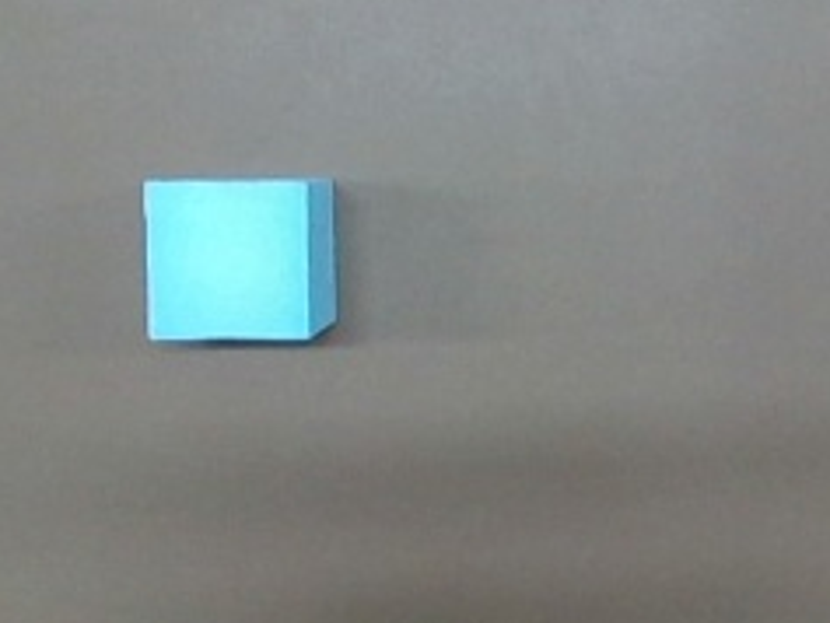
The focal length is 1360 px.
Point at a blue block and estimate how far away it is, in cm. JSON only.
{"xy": [239, 246], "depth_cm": 49.5}
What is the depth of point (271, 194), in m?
0.493
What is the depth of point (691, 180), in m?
0.540
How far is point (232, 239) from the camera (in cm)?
49.4
